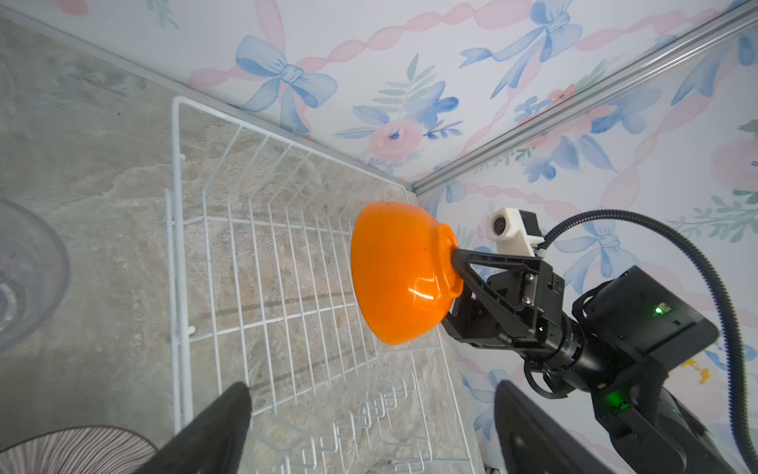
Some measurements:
Question: Tell me how wide the orange bowl is. [centimeters] Reply in plain English.
Answer: About 7.9 cm, judging by the image.

